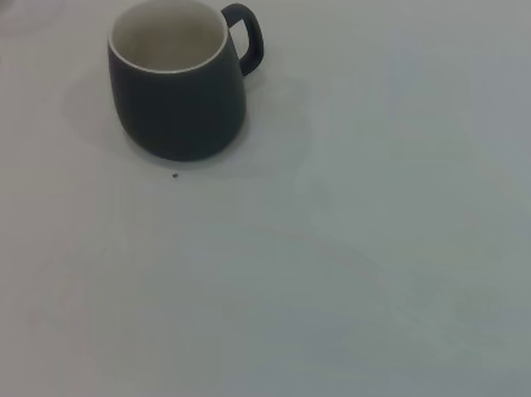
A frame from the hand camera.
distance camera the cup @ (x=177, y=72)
53.0 cm
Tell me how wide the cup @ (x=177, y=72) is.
9.2 cm
